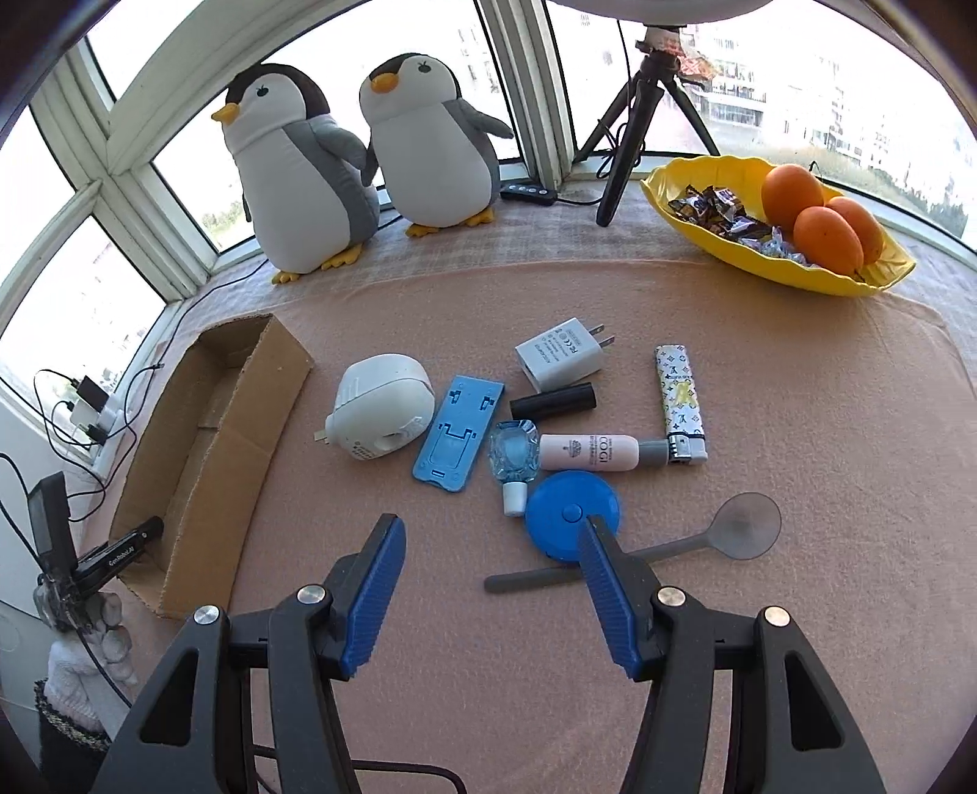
The yellow bowl at pixel (x=740, y=174) doesn't move. Which direction in the frame, up or down, does the small blue bottle have to travel to reach it?
Answer: up
The small blue bottle is the goal; which way does the box at pixel (x=195, y=442) move relative to the camera: farther or closer?
Answer: closer
The blue round disc stays put; to reach it, must the box at pixel (x=195, y=442) move farther from the camera or closer to it?
Answer: closer
